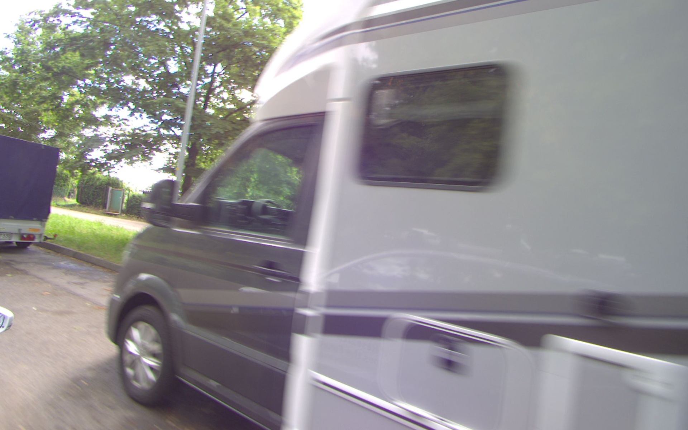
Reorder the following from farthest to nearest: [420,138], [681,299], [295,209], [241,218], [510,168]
[241,218]
[295,209]
[420,138]
[510,168]
[681,299]

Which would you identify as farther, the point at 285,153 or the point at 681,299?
the point at 285,153

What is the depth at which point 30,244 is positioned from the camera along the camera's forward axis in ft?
25.5

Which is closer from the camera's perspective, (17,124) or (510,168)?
(510,168)

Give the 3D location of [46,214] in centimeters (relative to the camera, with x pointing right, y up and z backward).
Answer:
(-644, 22, -760)

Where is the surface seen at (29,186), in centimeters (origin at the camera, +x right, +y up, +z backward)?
(-650, 75, -728)

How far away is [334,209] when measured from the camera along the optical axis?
5.94ft

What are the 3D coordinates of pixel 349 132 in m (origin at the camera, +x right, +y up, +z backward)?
(0.02, 0.44, -1.76)

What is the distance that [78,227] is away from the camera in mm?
11740

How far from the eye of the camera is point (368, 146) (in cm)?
185

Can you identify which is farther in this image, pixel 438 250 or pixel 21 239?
pixel 21 239

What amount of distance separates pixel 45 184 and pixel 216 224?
288 inches

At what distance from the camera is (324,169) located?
2.01 m

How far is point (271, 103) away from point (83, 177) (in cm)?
888

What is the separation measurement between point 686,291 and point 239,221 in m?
2.27

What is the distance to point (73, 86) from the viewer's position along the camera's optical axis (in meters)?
9.83

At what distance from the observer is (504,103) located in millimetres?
1528

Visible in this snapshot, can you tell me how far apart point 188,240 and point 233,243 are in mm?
443

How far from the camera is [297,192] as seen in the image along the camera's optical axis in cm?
204

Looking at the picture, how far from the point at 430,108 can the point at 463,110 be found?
0.18 meters

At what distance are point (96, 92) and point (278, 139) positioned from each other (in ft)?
29.8

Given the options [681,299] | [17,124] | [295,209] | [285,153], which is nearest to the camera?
[681,299]

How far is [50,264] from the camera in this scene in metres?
6.92
